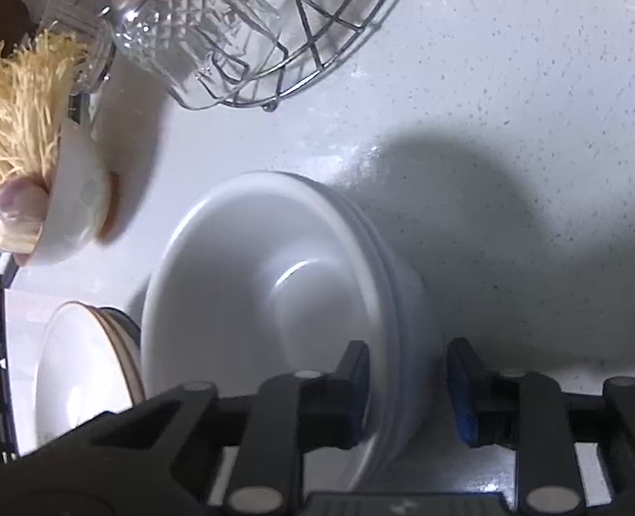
Along the viewing direction, how far away is pixel [253, 195]? Use cm. 15.5cm
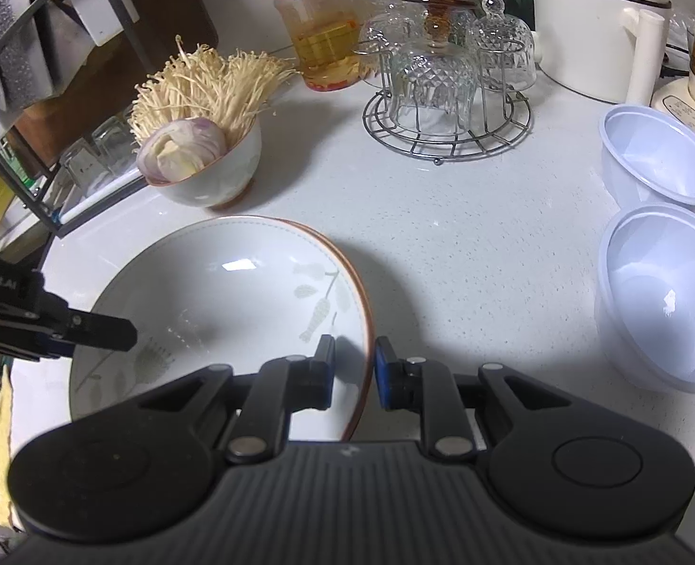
Along the viewing direction, how far away is pixel [620, 243]? Use cm. 16.7cm
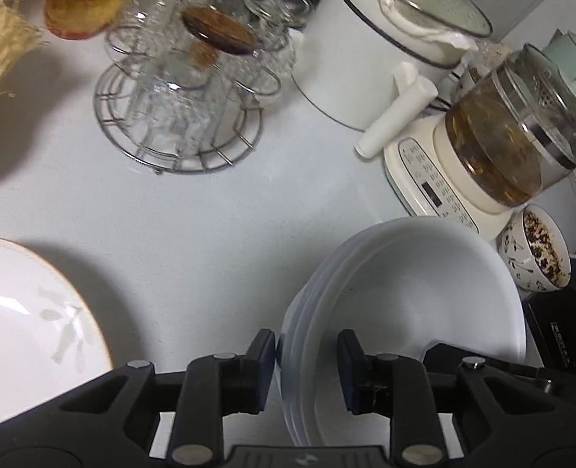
Along the viewing direction, how far away is pixel [474, 37]? Use cm. 32.3cm
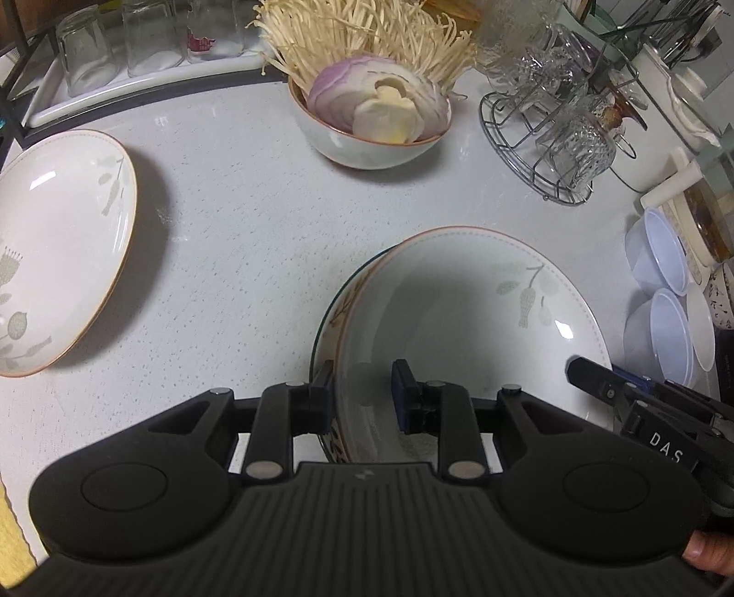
Along the viewing direction, how far away is pixel [347, 190]? Use cm. 25.5cm
